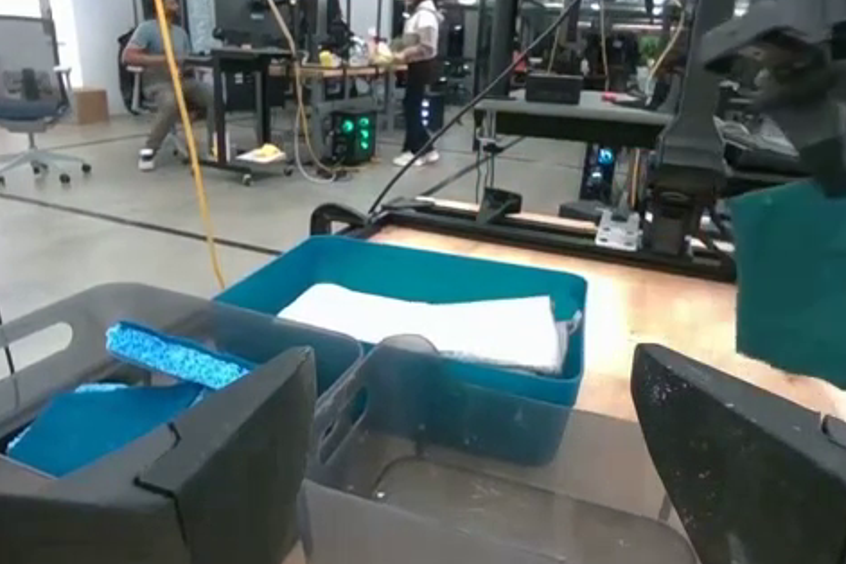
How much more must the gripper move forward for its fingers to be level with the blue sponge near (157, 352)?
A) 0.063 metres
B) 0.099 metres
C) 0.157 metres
C)
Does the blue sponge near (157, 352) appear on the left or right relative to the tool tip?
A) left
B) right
A)
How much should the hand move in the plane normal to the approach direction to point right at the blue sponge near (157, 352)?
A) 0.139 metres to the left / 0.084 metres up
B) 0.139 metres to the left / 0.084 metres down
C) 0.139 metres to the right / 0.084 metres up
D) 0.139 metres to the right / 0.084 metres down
B)
